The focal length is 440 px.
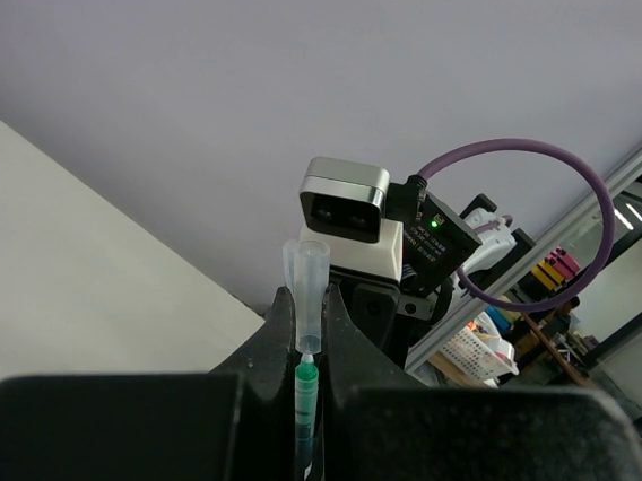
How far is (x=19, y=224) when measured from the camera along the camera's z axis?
571 millimetres

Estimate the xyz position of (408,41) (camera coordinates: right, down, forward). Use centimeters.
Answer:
(14.1, -32.3, 71.6)

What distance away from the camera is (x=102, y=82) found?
74.6cm

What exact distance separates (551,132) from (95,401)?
0.86 metres

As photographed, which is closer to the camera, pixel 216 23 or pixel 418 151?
pixel 216 23

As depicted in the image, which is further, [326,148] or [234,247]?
[234,247]

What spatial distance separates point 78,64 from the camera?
2.417 ft

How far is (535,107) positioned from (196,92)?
57.5cm

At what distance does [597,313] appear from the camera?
15.236 feet

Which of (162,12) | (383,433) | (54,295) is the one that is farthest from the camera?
(162,12)

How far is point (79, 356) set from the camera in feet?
1.60

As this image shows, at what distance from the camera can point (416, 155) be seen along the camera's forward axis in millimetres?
780

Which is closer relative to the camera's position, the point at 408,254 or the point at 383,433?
the point at 383,433

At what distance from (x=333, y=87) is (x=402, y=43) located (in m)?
0.13

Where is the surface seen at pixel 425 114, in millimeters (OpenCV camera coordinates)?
(178, -215, 756)

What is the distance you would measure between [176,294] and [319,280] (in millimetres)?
609

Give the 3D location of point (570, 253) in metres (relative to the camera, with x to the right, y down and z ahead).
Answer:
(2.749, 0.143, 4.900)

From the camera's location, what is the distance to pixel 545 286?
15.887 feet

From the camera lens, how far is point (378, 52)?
72.2cm

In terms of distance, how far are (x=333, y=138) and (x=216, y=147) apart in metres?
0.21

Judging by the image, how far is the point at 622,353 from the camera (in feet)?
13.75

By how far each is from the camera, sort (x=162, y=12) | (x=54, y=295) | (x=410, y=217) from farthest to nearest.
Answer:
(x=162, y=12) → (x=54, y=295) → (x=410, y=217)

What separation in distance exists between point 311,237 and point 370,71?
573mm
